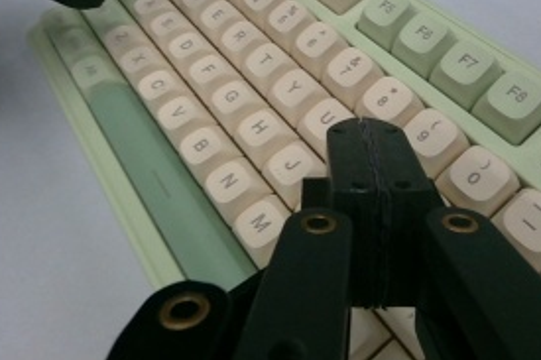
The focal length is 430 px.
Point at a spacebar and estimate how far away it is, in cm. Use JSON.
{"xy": [209, 256], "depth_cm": 12.8}
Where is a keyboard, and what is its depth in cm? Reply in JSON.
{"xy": [252, 40], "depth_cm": 17.1}
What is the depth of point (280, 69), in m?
0.16
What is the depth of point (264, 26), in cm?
17.8
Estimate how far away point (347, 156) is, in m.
0.09
